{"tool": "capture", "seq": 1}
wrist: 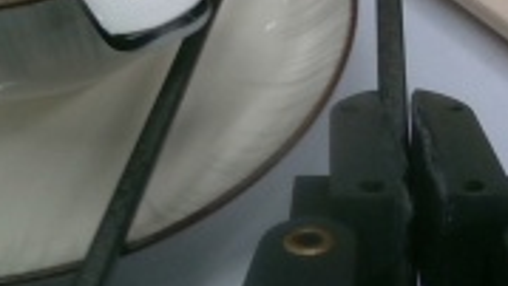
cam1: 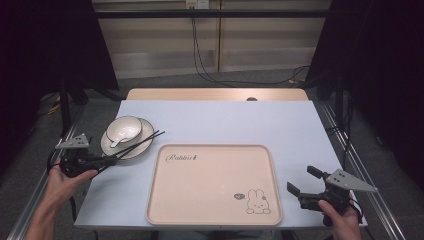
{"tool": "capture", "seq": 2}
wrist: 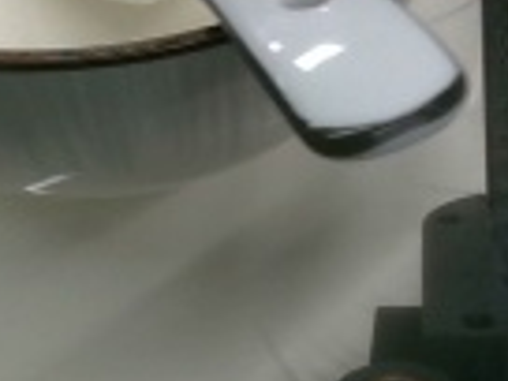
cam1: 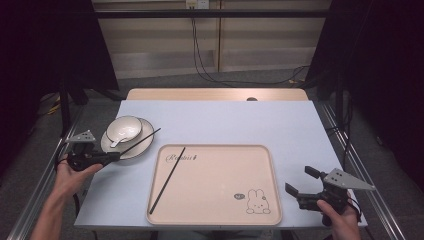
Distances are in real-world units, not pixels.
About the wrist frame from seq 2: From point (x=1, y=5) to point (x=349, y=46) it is 10 centimetres.
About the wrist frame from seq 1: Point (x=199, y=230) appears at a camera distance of 17 centimetres.
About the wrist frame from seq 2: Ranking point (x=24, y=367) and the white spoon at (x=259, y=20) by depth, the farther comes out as point (x=24, y=367).
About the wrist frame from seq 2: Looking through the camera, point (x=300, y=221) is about 16 centimetres away.
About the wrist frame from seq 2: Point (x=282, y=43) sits 8 centimetres from the camera.
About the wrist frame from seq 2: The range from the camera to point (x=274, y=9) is 9 centimetres.
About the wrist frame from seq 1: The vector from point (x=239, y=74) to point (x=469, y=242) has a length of 12 centimetres.
